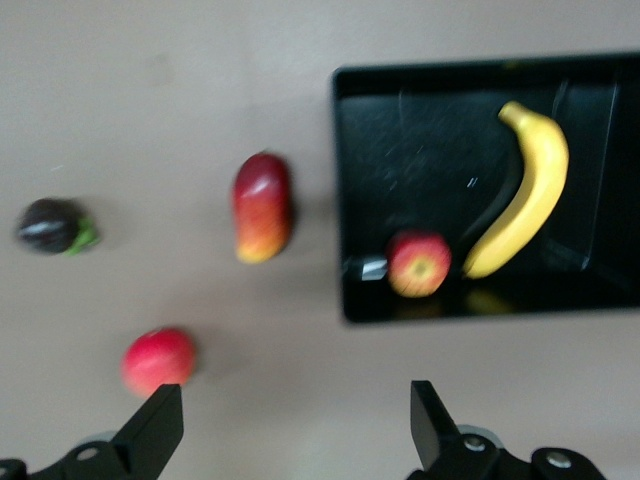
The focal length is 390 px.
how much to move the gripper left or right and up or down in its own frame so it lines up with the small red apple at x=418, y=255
Right by 10.9 centimeters; up by 2.9 centimeters
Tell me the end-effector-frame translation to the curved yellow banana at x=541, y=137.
Right by 23.4 centimeters; up by 15.1 centimeters; forward by 24.5 centimeters
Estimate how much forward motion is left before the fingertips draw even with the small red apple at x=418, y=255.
Around 24.4 centimeters
